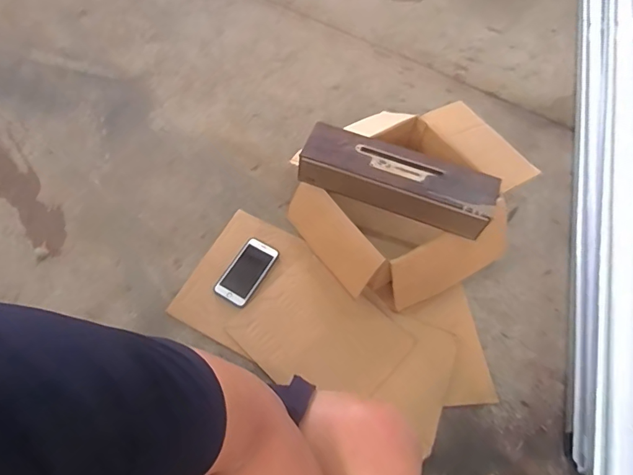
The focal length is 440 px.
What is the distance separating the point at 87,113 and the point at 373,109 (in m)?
0.782

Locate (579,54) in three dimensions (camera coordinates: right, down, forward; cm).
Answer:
(78.4, -54.8, 140.9)

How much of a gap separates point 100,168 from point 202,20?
63.5cm

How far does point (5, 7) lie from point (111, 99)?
61.8 centimetres

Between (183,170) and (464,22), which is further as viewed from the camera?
(464,22)

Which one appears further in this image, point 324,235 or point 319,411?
point 324,235

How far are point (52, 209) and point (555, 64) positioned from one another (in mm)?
1464

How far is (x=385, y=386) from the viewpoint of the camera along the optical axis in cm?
87.2

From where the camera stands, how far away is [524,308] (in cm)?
98.2

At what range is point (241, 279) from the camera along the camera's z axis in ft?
3.152

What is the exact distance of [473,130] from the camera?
3.506 ft

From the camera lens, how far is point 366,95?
1264 mm

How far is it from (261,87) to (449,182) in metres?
0.655

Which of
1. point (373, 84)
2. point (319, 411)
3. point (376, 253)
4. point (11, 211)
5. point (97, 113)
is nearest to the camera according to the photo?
point (319, 411)

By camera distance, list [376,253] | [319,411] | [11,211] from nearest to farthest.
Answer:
[319,411] → [376,253] → [11,211]

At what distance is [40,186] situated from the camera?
3.426 ft

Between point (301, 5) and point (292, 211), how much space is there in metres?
0.874

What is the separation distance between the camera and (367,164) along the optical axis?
0.870 m

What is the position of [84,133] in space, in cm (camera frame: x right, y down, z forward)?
(-61.8, -27.6, 112.3)

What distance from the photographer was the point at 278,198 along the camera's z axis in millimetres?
1073

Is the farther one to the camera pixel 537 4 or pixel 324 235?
pixel 537 4

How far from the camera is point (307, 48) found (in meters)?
1.355

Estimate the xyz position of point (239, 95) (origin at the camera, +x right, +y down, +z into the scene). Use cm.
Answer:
(-22.2, -40.2, 124.2)
